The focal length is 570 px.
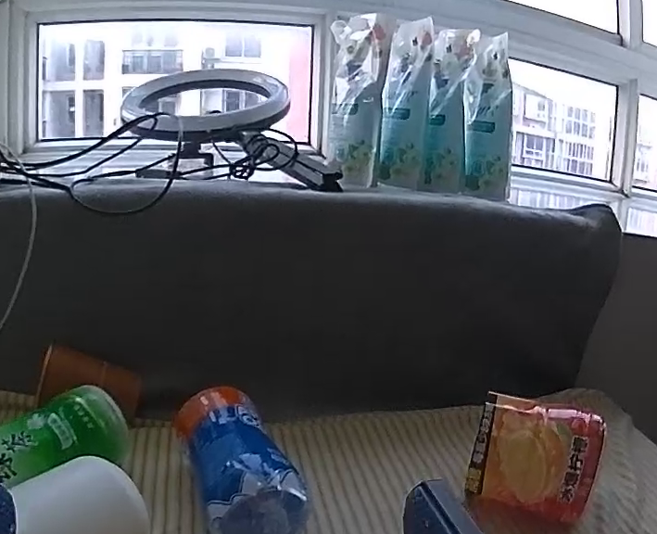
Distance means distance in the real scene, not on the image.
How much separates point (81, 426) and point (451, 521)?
0.318 meters

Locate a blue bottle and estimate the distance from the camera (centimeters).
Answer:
(243,486), 30.3 centimeters

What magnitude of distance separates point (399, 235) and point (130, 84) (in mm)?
916

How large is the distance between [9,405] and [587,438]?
1.561ft

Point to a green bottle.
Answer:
[44, 435]

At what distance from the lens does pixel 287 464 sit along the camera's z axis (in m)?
0.330

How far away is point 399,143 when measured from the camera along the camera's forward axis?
716mm

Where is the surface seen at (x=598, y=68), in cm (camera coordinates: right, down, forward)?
(76.0, -55.0, 138.2)

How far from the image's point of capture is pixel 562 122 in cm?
144.8

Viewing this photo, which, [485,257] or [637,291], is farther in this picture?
[637,291]

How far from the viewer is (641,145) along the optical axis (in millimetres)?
1492

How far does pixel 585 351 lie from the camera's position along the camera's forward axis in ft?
2.074

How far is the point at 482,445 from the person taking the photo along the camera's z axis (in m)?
0.374

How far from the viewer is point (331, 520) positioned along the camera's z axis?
1.196 feet

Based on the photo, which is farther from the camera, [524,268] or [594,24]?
[594,24]

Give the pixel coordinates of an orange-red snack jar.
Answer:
(536, 468)

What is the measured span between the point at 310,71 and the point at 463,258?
865 mm

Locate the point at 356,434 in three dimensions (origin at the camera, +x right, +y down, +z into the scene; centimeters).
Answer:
(2.7, 14.2, 47.7)

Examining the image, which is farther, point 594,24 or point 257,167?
point 594,24

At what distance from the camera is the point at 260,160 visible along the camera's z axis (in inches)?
23.29

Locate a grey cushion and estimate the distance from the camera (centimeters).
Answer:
[221,282], 50.0 centimeters
